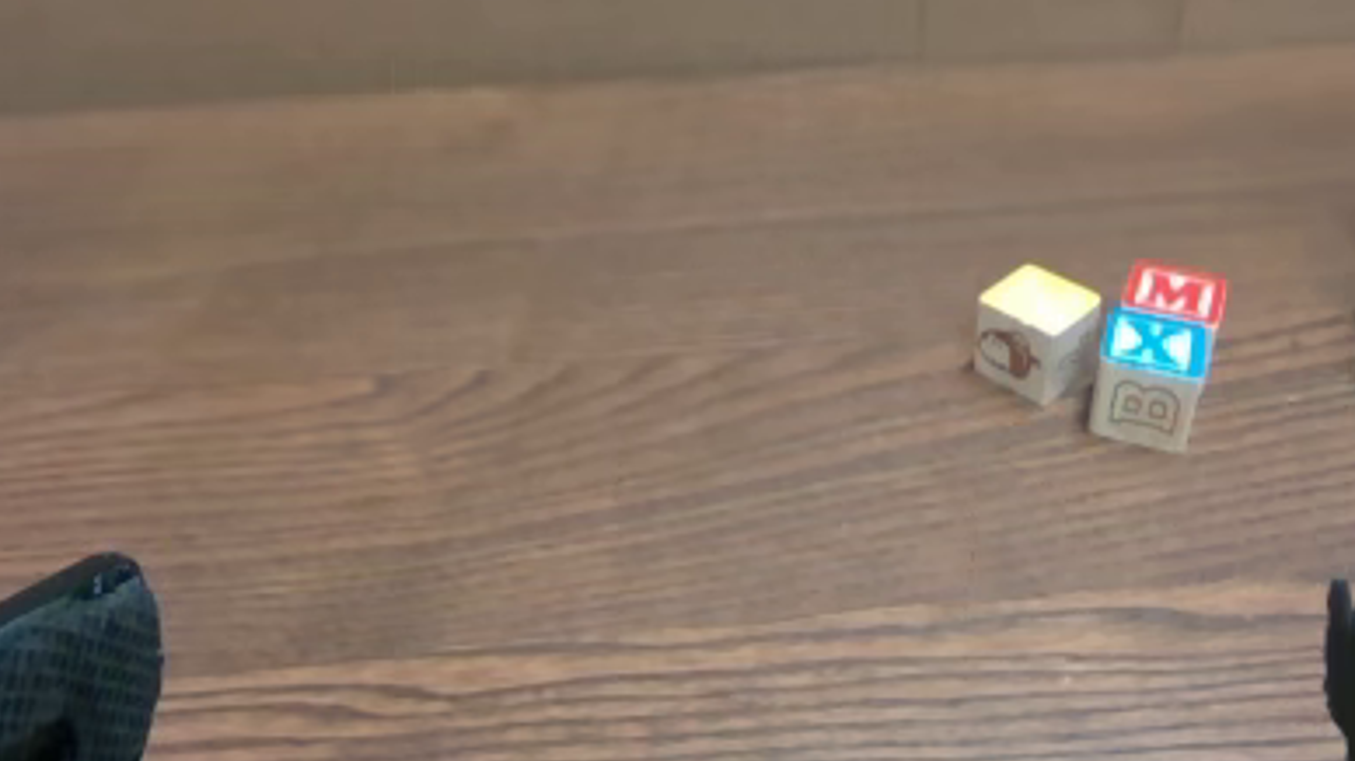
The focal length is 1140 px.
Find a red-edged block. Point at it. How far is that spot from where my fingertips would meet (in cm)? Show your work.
Where the fingertips would meet: at (721, 619), depth: about 9.5 cm
Red-edged block: at (1175, 291), depth: about 37.3 cm
Ahead = object depth - fingertip depth = 37.3 - 9.5 = 27.8 cm
Right of the fingertips: about 14.7 cm
Down from the fingertips: about -1.0 cm
Straight-line distance = sqrt(ahead^2 + right^2 + down^2) = sqrt(27.8^2 + 14.7^2 + (-1.0)^2) = 31.5 cm
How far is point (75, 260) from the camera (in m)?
0.465
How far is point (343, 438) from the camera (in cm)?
36.6
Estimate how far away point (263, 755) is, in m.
0.268
